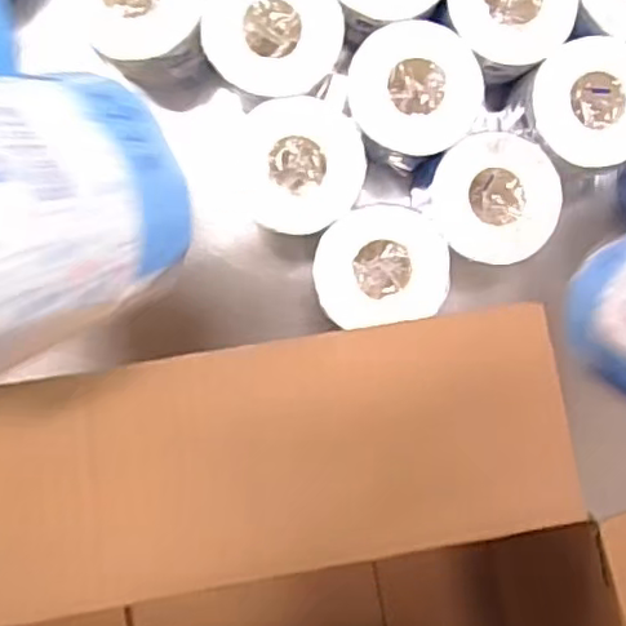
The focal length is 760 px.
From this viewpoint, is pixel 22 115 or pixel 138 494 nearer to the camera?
pixel 22 115

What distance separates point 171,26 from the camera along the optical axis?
0.539 metres

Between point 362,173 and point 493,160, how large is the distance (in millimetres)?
99

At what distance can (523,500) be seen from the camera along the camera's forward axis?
347mm

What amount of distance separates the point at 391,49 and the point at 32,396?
1.128 feet

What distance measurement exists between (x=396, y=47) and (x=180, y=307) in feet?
0.931

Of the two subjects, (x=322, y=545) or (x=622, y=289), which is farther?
(x=622, y=289)

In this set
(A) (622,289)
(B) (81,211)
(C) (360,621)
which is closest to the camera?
(B) (81,211)

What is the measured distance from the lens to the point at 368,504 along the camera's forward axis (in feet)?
1.143

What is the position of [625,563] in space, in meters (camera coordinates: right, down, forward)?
(0.146, 0.117, 0.354)

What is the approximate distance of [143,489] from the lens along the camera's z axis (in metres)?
0.361

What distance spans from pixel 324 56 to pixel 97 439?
322 mm

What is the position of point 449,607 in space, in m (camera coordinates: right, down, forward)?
(0.116, 0.244, 0.651)

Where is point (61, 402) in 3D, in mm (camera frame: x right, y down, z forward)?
(-113, 39, 367)

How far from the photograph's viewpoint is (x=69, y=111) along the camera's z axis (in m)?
0.274

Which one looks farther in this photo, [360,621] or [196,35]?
[360,621]

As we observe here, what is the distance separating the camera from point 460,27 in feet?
1.781

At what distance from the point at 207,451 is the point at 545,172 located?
33.6 centimetres

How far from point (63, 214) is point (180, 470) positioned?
0.147 meters

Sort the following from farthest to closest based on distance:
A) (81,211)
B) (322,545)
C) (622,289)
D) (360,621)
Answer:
(360,621)
(622,289)
(322,545)
(81,211)

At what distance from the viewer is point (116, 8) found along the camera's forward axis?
0.536 meters

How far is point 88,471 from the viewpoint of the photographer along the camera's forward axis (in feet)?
1.190

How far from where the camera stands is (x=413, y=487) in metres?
0.348
